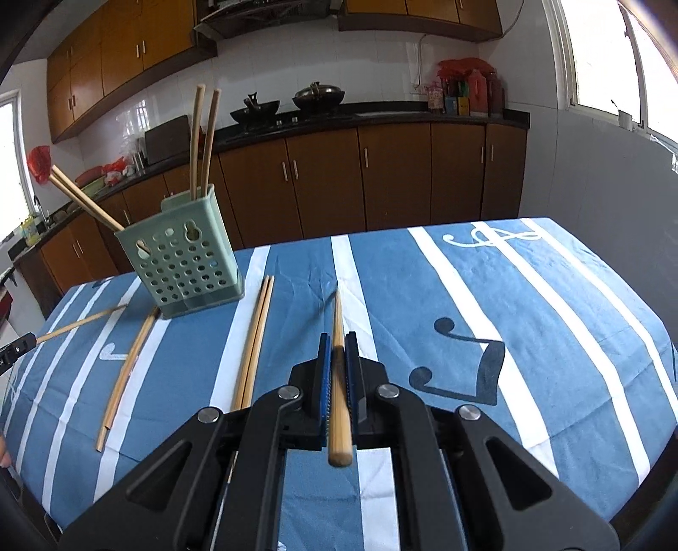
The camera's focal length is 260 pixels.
How far is the surface at column 443, row 383 from where the picture was taken? In feet, please.
Answer:
0.7ft
Along the viewing direction, how far away is the surface at column 490, row 92? In feet, please.
Answer:
4.0ft
Find out if the surface at column 316, row 93 is farther than 1.9ft from the camera
Answer:
yes
What distance is there between the surface at column 304, row 417 and the surface at column 443, row 383? In feet, please.
Answer:
0.6ft
Camera distance of the surface at column 424, row 68? In feet, please.
Answer:
4.7ft
